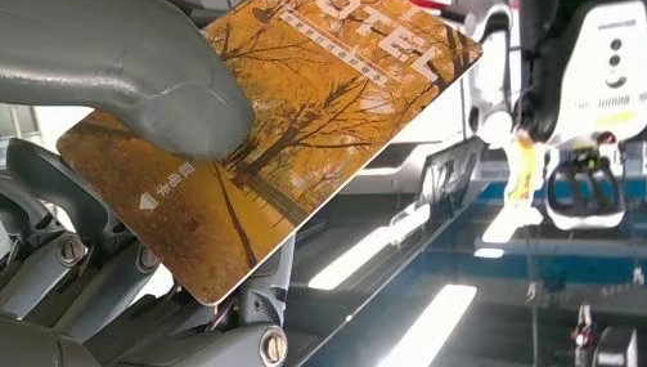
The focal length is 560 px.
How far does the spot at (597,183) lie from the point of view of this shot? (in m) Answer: 1.91 m.
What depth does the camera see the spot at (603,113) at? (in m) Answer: 1.77 m.
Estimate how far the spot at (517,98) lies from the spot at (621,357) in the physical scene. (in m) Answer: 0.87 m.
